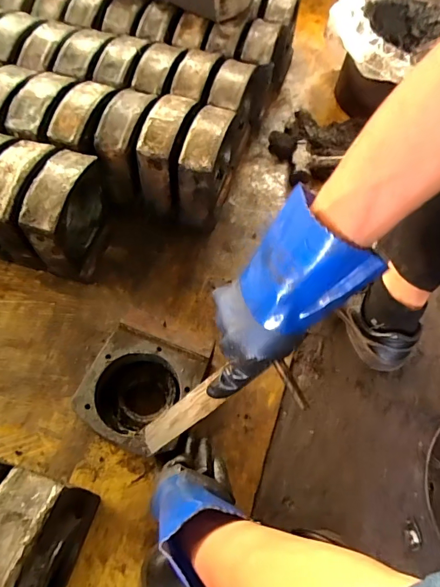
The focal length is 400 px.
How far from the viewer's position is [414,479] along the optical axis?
599mm

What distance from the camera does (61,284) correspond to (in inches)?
29.20

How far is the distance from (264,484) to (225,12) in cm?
92.9

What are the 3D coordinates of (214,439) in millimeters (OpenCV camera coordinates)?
(-8, 223, 602)

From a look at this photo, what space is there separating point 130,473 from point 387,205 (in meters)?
0.506

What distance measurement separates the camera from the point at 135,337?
1.977 feet

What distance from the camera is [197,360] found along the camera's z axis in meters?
0.585

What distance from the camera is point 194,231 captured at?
80.5 centimetres

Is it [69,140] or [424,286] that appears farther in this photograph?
[69,140]

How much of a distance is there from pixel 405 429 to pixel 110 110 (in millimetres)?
733

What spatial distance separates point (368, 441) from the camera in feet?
2.062

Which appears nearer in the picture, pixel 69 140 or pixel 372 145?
pixel 372 145

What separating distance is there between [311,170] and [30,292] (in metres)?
0.630

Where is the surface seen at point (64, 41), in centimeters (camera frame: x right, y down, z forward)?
(-31.5, -51.0, 80.2)

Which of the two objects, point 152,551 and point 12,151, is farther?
point 12,151

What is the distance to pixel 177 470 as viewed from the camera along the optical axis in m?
0.454

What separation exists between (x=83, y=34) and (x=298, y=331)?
80.3 cm

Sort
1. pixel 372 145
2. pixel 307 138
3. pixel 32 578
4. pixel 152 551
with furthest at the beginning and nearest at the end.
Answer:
1. pixel 307 138
2. pixel 152 551
3. pixel 32 578
4. pixel 372 145

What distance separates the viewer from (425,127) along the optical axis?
27.7 centimetres

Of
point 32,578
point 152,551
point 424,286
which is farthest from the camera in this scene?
point 424,286

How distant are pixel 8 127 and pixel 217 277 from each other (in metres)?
0.452

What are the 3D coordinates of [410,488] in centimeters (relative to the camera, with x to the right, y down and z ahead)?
(28.5, 29.3, 59.3)

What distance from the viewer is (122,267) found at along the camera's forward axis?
0.759 m
